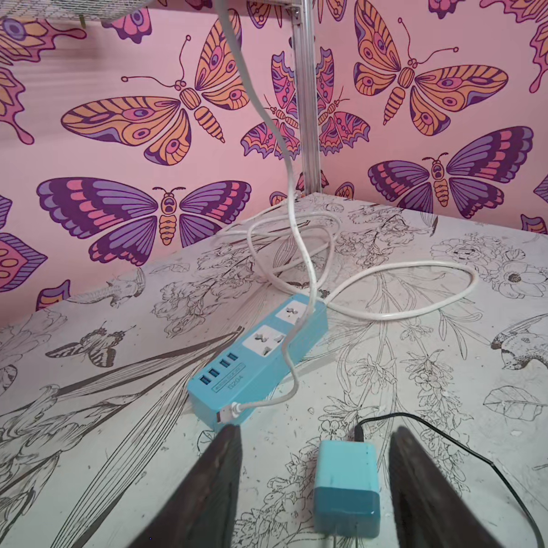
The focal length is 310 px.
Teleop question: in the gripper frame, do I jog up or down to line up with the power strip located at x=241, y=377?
down
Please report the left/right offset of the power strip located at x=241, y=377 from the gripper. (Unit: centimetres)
left by 6.6
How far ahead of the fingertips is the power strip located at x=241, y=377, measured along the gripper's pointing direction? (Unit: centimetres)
13.8
